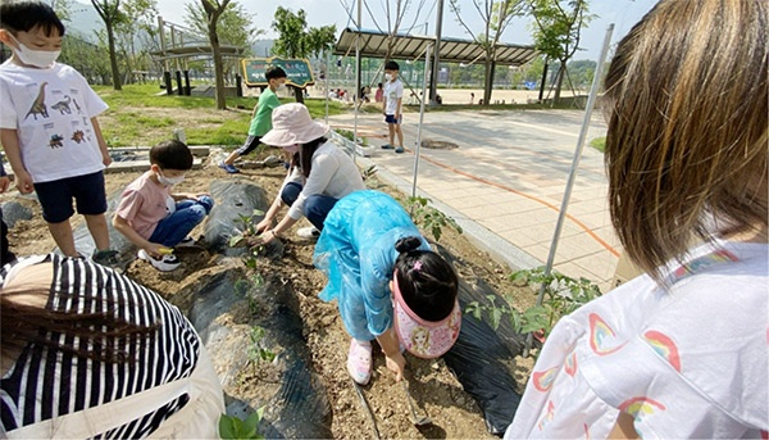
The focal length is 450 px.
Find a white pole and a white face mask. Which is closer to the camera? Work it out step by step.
White pole: pixel (574, 169), depth ≈ 122.5 cm
White face mask: pixel (36, 55), depth ≈ 147.1 cm
Depths: 122.5 < 147.1
Closer to the camera: white pole
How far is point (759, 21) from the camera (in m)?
0.536
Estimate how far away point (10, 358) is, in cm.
71.6
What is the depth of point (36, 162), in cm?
153.3
